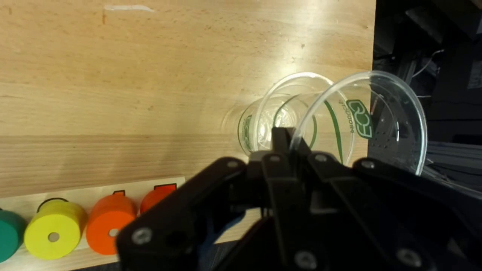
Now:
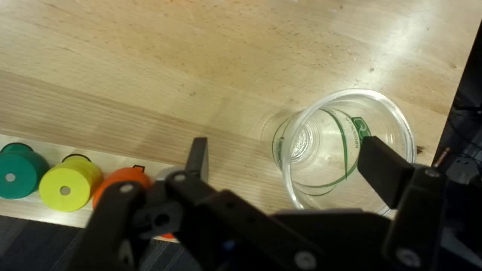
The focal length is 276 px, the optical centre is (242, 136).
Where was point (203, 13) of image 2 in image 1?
[138, 28]
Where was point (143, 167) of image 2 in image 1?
[123, 191]
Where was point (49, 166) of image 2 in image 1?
[26, 219]
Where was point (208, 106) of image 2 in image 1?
[169, 115]
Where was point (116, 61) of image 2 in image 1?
[63, 95]
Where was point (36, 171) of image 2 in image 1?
[14, 228]
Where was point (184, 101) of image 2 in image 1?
[144, 117]
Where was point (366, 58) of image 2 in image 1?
[296, 36]
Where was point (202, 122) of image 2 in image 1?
[167, 132]
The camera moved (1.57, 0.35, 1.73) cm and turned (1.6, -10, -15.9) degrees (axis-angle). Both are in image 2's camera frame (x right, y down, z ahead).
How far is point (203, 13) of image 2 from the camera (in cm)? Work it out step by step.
Same point in image 1: (138, 28)
Lens distortion: small
With the camera's turn undone = (138, 28) rotated by (-1.6, 10, 15.9) degrees = (221, 24)
Shift in x = 221 - 203 = 18 px
Pixels from centre = 221 - 242 = -21 px
Depth = (focal length × move right - pixels from centre × move ahead) / shift = (276 × 1.57 - (-21) × 1.73) / 18 = (433.32 - (-36.33)) / 18 = 469.65 / 18 = 26.1 cm
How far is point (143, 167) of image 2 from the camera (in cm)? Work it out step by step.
Same point in image 1: (123, 191)
Lens distortion: small
With the camera's turn undone = (123, 191) rotated by (-1.6, 10, 15.9) degrees = (165, 169)
Shift in x = 165 - 143 = 22 px
Pixels from centre = 165 - 242 = -77 px
Depth = (focal length × move right - pixels from centre × move ahead) / shift = (276 × 1.57 - (-77) × 1.73) / 22 = (433.32 - (-133.21)) / 22 = 566.53 / 22 = 25.8 cm
